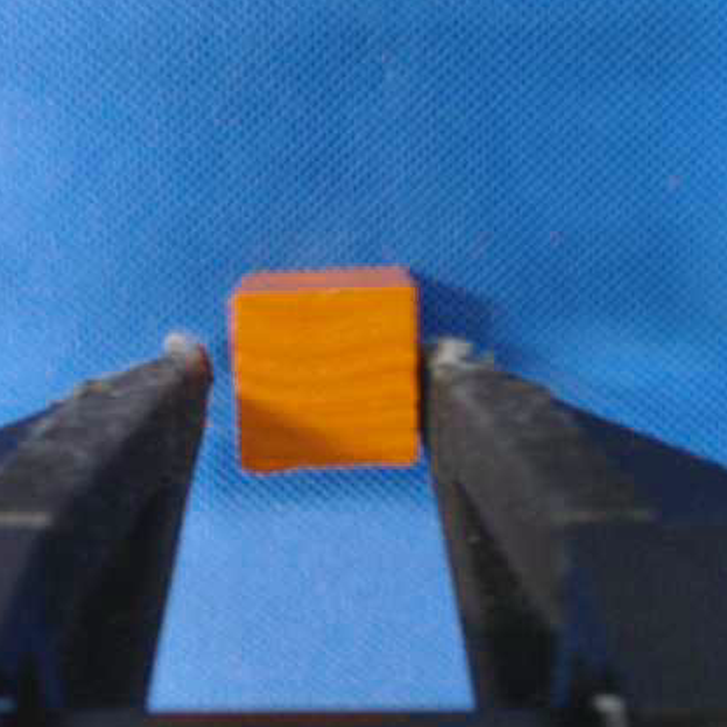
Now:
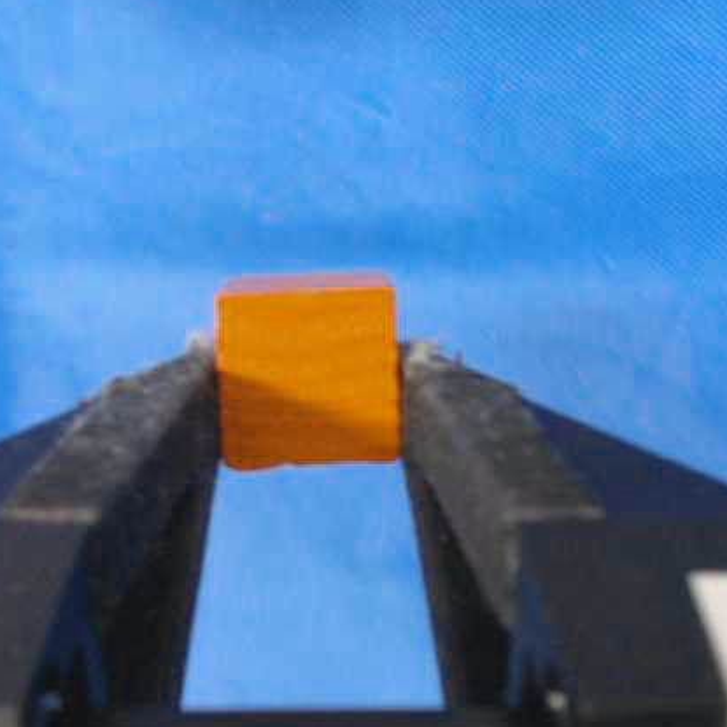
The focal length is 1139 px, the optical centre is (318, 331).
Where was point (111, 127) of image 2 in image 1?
out of view
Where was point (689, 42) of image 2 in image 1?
out of view
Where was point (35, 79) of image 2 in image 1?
out of view
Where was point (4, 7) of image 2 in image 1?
out of view
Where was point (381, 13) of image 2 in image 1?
[376, 125]
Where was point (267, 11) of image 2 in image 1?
[206, 122]
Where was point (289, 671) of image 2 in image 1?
out of view
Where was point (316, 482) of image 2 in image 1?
out of view
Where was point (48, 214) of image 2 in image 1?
out of view
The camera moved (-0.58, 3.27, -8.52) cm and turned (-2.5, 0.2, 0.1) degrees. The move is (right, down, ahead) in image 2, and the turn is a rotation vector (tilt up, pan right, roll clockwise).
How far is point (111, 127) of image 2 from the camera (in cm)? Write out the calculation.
In image 1: out of view, so can't triangulate
Depth by eye ≈ 25.9 cm
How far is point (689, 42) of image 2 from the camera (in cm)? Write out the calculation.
In image 1: out of view, so can't triangulate
Depth by eye ≈ 25.6 cm
